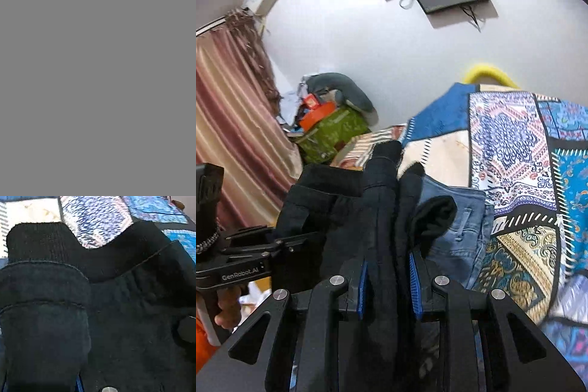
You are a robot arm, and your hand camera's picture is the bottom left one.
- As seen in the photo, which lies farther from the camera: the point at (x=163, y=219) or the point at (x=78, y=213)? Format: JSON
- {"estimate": "point at (x=163, y=219)"}
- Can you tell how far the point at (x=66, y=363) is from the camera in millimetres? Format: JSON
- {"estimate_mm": 81}
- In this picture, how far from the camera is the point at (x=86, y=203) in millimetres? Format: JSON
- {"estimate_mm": 386}
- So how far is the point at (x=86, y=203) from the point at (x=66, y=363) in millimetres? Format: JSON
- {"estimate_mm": 366}
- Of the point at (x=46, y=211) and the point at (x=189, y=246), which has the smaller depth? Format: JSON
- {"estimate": "point at (x=46, y=211)"}
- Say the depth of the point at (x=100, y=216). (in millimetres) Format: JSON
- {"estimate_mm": 395}
